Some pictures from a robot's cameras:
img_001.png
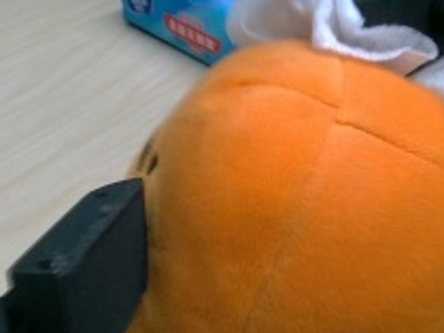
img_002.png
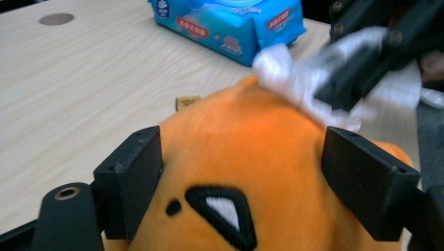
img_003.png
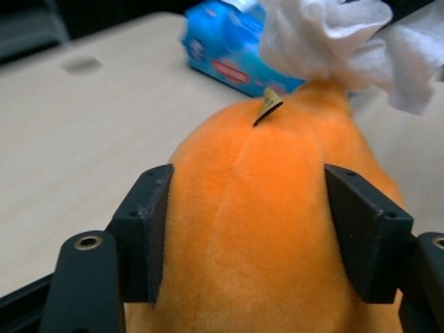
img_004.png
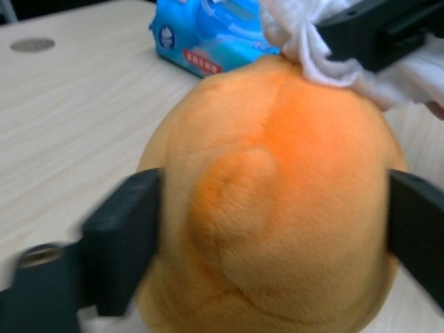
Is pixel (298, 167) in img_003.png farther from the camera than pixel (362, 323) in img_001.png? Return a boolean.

true

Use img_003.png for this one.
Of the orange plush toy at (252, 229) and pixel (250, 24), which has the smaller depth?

orange plush toy at (252, 229)

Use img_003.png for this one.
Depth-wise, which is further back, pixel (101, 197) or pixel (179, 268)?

pixel (101, 197)

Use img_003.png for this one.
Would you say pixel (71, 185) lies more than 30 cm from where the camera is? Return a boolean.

false

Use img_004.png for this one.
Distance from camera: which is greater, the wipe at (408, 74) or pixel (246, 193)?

wipe at (408, 74)

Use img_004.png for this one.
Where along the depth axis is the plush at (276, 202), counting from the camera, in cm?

7.8

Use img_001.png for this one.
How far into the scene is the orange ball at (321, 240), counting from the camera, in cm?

7.7

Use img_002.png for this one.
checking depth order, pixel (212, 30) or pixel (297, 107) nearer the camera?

pixel (297, 107)

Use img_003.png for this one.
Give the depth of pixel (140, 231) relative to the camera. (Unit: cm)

6.9

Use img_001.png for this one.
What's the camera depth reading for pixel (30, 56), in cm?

35.5

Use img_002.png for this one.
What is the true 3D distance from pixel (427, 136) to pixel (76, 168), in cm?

135.2

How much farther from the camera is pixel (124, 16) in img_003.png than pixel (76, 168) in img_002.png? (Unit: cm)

121.0

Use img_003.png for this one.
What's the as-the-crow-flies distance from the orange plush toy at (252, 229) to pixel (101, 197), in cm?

18.5

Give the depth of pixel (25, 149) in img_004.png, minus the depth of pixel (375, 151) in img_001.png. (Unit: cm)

16.8

